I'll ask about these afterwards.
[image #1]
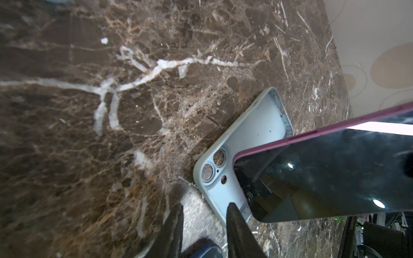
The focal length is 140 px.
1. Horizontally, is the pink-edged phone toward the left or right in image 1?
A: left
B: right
B
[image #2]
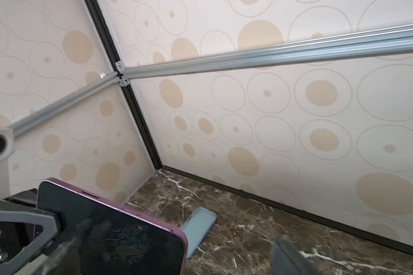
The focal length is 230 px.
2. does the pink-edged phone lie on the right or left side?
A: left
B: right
A
